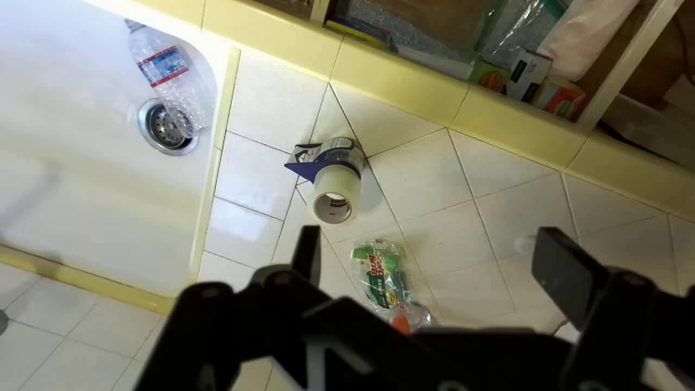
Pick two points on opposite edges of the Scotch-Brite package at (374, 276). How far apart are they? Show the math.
Actual span ≈ 6.9 cm
Opposite edges: (358, 281), (402, 270)
Span in the image = √((402 - 358)² + (281 - 270)²) = 45 px
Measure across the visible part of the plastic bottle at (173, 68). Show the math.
Actual span ≈ 7.4 cm
Opposite edges: (149, 84), (190, 59)
Span in the image = √((190 - 149)² + (84 - 59)²) = 48 px
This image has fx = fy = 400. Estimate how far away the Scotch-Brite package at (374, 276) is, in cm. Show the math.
Depth = focal length × actual span / span in the image = 400 × 6.9 / 45 = 61.3 cm
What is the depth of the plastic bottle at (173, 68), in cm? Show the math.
Depth = focal length × actual span / span in the image = 400 × 7.4 / 48 = 61.7 cm
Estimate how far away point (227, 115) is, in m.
0.516
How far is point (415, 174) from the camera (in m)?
0.519
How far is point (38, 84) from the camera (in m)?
0.725
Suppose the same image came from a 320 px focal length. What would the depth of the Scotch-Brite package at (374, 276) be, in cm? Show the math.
Depth = focal length × actual span / span in the image = 320 × 6.9 / 45 = 49.1 cm
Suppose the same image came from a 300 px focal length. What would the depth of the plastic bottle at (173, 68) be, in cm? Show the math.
Depth = focal length × actual span / span in the image = 300 × 7.4 / 48 = 46.2 cm
